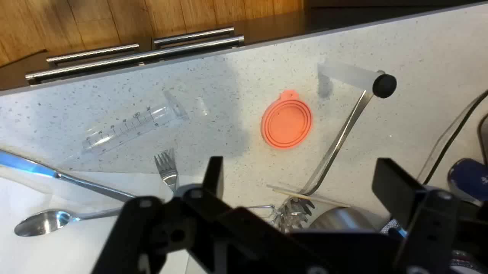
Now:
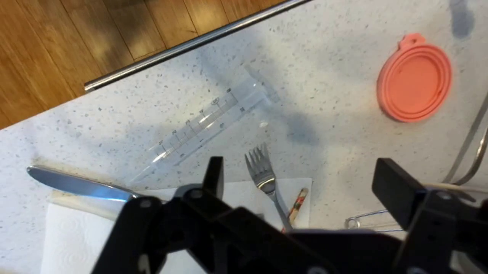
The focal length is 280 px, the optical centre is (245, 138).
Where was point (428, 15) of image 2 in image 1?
[302, 80]
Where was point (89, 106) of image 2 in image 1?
[30, 101]
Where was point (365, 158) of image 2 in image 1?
[246, 169]
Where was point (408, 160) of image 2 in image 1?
[277, 173]
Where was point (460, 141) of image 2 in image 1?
[315, 166]
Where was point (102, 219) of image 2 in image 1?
[28, 188]
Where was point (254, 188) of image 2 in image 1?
[160, 180]
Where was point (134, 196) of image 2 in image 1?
[60, 174]
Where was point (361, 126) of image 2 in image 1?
[247, 146]
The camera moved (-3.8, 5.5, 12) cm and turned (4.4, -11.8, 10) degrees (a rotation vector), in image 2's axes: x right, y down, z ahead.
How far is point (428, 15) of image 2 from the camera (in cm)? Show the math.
Same point in image 1: (302, 80)
Lens distortion: small
Corrected for the turn = (302, 80) rotated by (-4.4, 11.8, -10) degrees = (354, 85)
Parallax in x = 354 - 428 = -74 px
Pixels from centre = 354 - 245 = 109 px
Depth = (focal length × move right - pixels from centre × move ahead) / parallax = (280 × (-3.8) - 109 × 12) / (-74) = (-1064 - 1308) / (-74) = -2372 / (-74) = 32.1 cm
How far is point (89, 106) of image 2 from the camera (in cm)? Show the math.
Same point in image 1: (30, 101)
Lens distortion: small
Corrected for the turn = (30, 101) rotated by (-4.4, 11.8, -10) degrees = (109, 154)
Parallax in y = 154 - 106 = 48 px
Pixels from centre = 154 - 138 = 16 px
Depth = (focal length × move down - pixels from centre × move ahead) / parallax = (280 × 5.5 - 16 × 12) / 48 = (1540 - 192) / 48 = 1348 / 48 = 28.1 cm
